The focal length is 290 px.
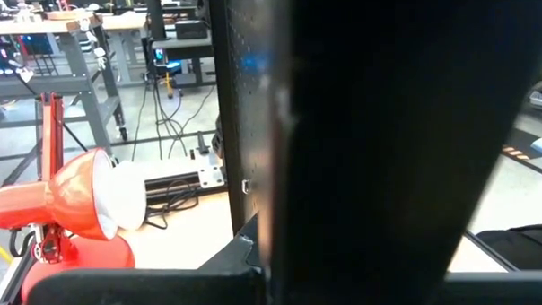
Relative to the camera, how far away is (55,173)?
0.328 metres

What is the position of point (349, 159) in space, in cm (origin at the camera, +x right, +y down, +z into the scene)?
(1.1, 0.1, 4.2)

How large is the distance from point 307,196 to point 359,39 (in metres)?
0.023

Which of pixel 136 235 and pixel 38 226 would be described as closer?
pixel 38 226

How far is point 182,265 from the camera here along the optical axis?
44.0 cm

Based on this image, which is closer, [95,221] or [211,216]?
[95,221]

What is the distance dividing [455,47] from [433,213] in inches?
0.92

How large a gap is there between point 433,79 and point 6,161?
283.1 centimetres

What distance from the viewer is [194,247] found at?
18.52 inches

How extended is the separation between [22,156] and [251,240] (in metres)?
2.782

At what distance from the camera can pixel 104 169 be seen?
0.333m

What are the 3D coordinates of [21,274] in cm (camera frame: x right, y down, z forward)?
(-35.1, 17.2, 39.8)

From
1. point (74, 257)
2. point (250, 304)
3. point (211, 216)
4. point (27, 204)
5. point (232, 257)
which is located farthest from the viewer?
point (211, 216)

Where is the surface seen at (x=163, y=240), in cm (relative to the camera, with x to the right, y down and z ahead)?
(-18.1, 14.9, 48.2)

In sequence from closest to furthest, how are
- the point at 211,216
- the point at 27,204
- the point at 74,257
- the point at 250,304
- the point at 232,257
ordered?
the point at 250,304
the point at 232,257
the point at 27,204
the point at 74,257
the point at 211,216

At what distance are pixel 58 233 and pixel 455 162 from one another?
1.437 feet

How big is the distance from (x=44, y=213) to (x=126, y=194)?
3.24 inches

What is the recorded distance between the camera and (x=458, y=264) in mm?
440

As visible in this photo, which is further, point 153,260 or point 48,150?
point 153,260

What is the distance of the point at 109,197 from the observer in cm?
33.0

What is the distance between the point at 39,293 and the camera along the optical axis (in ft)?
0.111

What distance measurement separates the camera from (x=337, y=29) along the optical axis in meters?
0.036

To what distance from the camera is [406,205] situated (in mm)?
43
